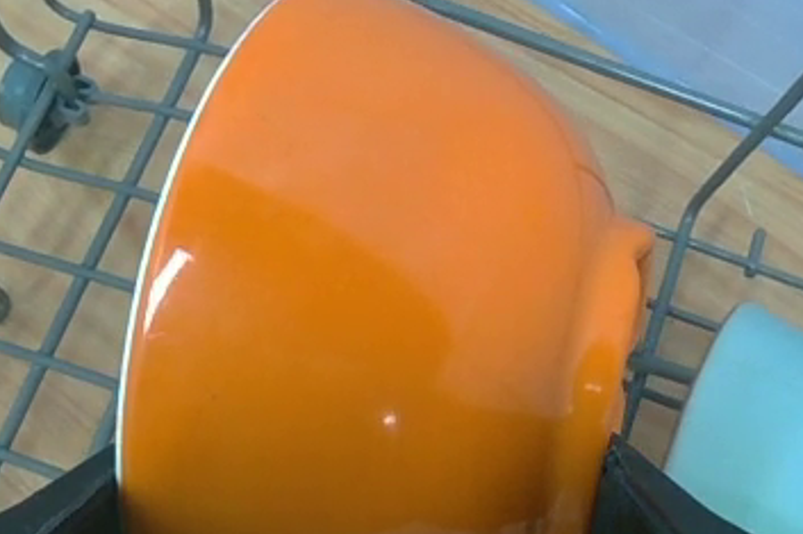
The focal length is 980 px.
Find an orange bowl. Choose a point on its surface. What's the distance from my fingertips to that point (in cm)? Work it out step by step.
Where the fingertips would meet: pixel (374, 455), depth ≈ 14.9 cm
Orange bowl: pixel (385, 310), depth ≈ 11.5 cm
Ahead = object depth - fingertip depth = 11.5 - 14.9 = -3.4 cm
Right of the fingertips ≈ 0.3 cm
Down from the fingertips ≈ -2.1 cm
Distance = √(ahead² + right² + down²) = √((-3.4)² + 0.3² + (-2.1)²) = 4.0 cm
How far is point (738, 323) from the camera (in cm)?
22.1
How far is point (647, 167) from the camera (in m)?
0.374
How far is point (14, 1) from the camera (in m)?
0.372
